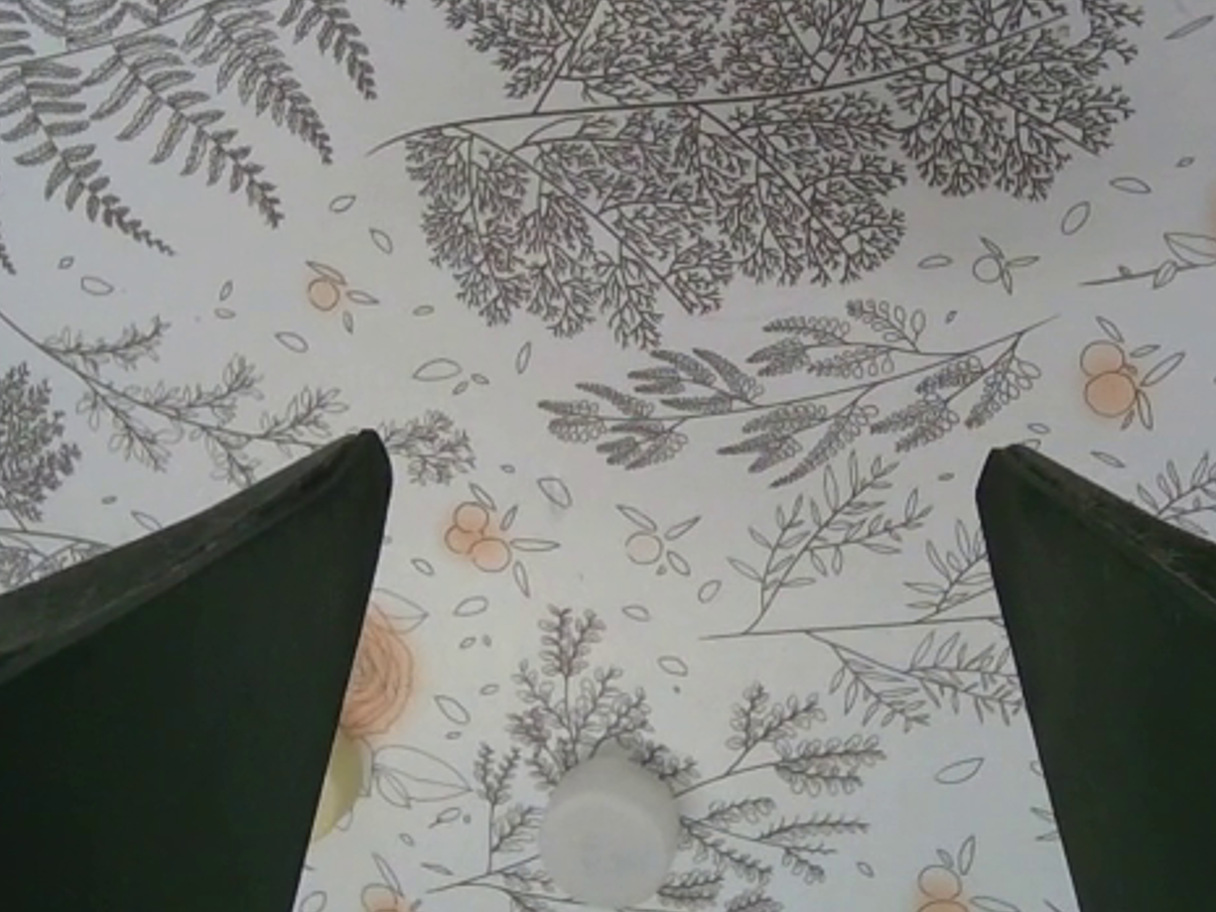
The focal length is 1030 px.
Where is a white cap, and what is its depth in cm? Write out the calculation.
Pixel: (613, 827)
Edge pixels: (566, 892), (654, 775)
Size in the image = √((654 − 566)² + (892 − 775)²) = 146 px
True size ≈ 3.4 cm
Distance from the camera = focal length × true size / size in the image = 1030 × 3.4 / 146 = 24.0 cm
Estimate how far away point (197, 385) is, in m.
0.246
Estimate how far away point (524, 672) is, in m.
0.245
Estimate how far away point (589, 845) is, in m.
0.237
